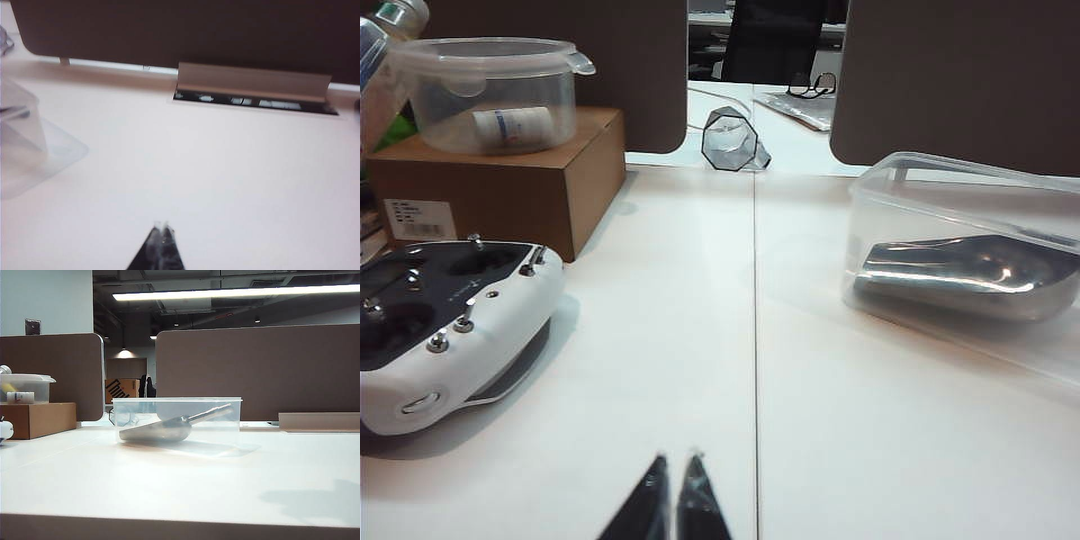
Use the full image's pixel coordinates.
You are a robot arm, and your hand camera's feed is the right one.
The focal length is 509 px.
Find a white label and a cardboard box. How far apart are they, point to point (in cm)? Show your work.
White label: at (415, 217), depth ≈ 46.9 cm
Cardboard box: at (506, 179), depth ≈ 44.7 cm
Offset in the image plane ≈ 9.9 cm
Depth offset = 46.9 − 44.7 = 2.2 cm
Total distance = √(offset in the image plane² + depth offset²) = √(9.9² + 2.2²) = 10.1 cm
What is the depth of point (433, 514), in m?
0.254
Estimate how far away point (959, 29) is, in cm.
61.8
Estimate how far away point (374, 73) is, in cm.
44.2
